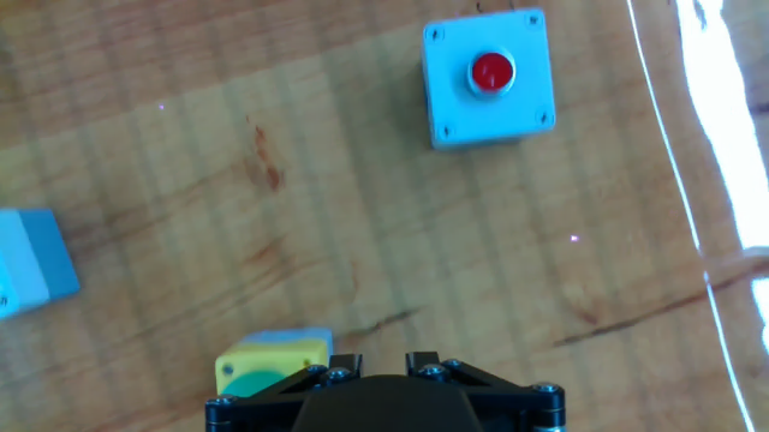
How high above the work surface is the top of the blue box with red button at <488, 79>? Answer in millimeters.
97mm

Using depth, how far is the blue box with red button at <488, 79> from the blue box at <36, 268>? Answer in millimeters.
338mm

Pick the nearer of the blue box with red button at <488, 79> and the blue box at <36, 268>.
the blue box with red button

